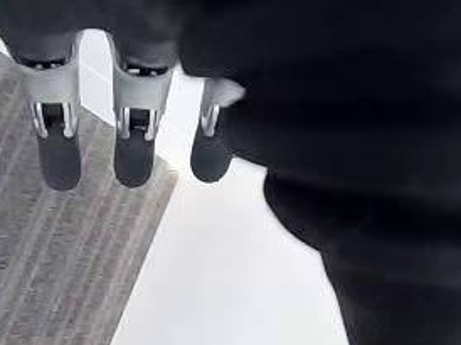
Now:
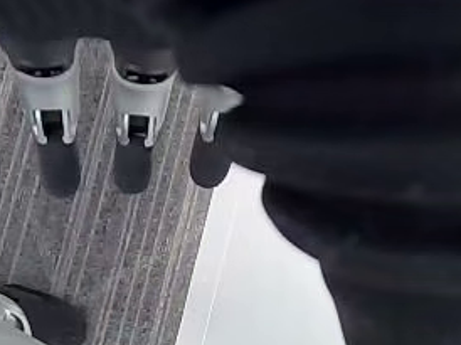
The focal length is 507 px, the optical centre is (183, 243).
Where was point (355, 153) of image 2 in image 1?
on the gripper
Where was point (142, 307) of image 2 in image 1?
out of view
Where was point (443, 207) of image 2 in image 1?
on the gripper
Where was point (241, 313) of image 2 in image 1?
out of view
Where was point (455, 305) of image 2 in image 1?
on the gripper
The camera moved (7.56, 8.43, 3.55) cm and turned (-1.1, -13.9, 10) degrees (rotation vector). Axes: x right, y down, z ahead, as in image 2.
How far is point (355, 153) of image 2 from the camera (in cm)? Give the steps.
In image 1: it moves with the camera, so can't triangulate
Estimated depth: about 5.9 cm
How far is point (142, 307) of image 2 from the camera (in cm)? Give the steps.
In image 1: out of view, so can't triangulate
Estimated depth: about 59.5 cm
